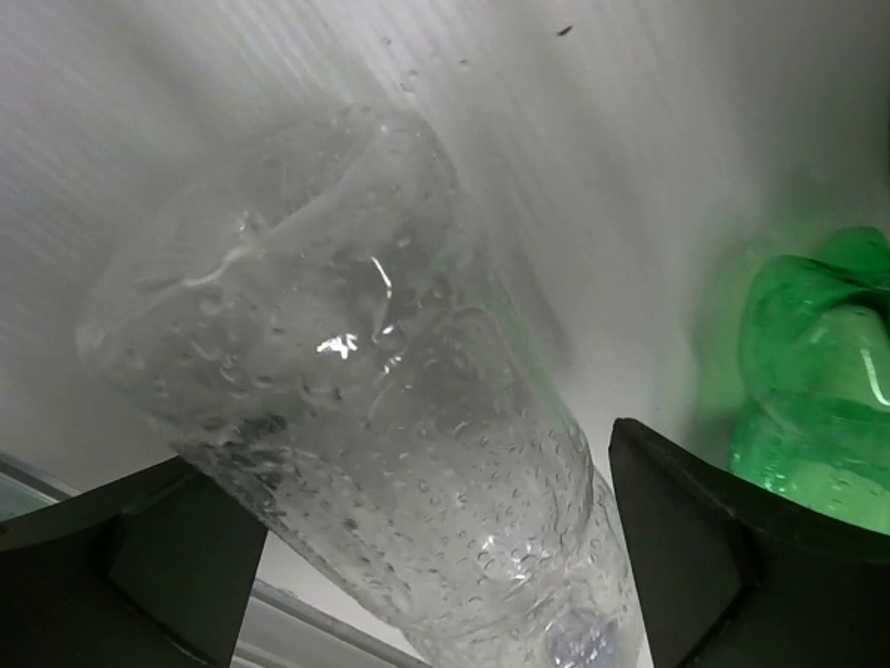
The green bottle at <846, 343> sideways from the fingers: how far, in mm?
I'd say 93 mm right.
